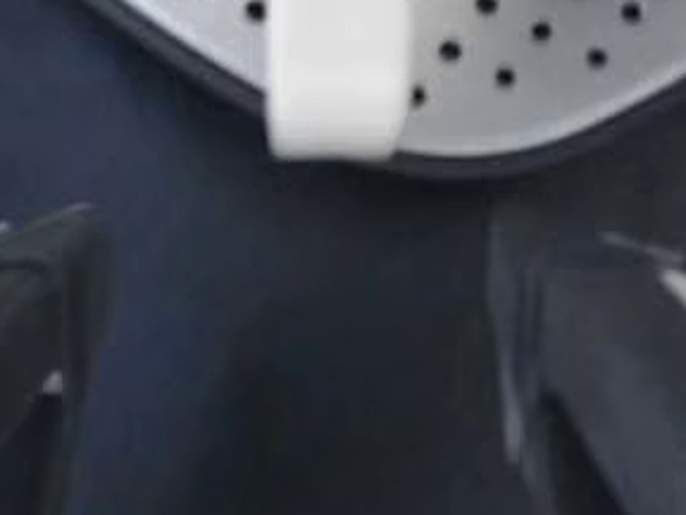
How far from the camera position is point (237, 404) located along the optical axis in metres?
0.261

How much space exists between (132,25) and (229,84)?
18 mm

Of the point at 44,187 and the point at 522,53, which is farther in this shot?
the point at 44,187

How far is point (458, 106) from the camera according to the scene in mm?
231

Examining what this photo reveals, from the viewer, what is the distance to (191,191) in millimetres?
263

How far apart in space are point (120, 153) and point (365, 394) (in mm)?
60

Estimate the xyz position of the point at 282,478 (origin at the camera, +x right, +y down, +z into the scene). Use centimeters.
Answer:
(-1.0, 3.8, 26.0)

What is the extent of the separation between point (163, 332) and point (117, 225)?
2.0cm

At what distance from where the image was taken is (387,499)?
0.260 metres

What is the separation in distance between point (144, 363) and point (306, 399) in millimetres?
29

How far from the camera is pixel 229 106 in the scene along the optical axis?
10.41 inches

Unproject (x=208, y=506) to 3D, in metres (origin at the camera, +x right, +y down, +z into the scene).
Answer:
(-0.023, 0.043, 0.259)

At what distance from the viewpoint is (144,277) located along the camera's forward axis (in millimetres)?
261

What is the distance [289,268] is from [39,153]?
4.8cm

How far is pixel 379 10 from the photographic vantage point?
144 millimetres

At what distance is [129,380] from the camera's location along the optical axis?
0.854 feet

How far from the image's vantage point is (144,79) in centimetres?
26.4

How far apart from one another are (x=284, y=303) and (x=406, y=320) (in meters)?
0.021

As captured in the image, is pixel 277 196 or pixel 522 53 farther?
pixel 277 196

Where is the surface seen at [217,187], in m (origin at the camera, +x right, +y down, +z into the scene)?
(-0.022, -0.012, 0.263)
